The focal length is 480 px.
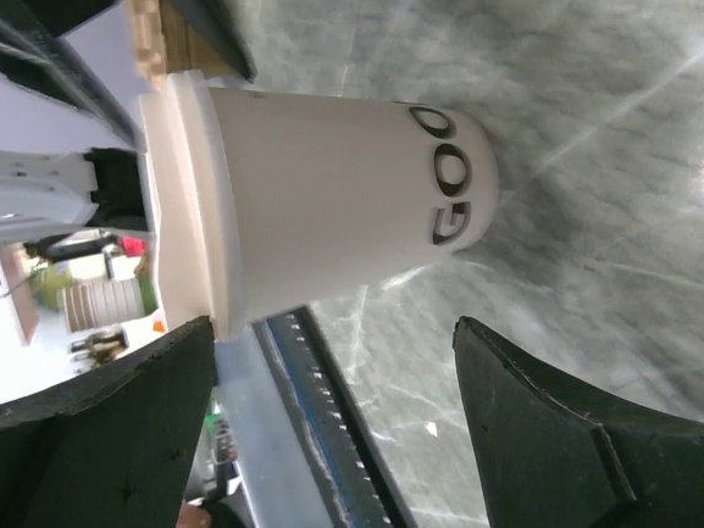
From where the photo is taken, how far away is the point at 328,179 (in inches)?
5.50

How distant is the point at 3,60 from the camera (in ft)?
0.614

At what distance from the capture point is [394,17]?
0.739ft

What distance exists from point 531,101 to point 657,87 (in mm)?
43

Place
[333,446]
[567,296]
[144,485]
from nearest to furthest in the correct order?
[144,485]
[567,296]
[333,446]

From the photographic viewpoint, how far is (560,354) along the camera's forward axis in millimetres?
172

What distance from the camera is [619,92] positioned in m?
0.137

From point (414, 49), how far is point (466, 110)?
45 millimetres

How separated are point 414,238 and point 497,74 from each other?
0.229ft

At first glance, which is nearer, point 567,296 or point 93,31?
point 567,296

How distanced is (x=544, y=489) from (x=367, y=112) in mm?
122

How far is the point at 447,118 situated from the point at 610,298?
84 mm

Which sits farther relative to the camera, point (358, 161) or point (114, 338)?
point (114, 338)

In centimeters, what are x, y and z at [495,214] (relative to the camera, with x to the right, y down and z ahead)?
(5.7, -2.0, 18.9)

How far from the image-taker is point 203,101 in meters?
0.127

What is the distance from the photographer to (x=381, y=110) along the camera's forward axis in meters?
0.165

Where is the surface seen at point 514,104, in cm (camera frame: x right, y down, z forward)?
(5.8, -5.7, 17.2)

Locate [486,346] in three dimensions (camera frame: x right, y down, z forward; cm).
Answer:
(3.2, 2.0, 11.5)

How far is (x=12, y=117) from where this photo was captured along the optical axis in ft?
2.280

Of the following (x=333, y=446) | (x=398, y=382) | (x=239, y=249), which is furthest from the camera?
(x=333, y=446)

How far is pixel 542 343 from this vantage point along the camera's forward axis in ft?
0.588

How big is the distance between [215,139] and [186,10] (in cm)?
9.0

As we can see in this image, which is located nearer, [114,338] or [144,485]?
[144,485]
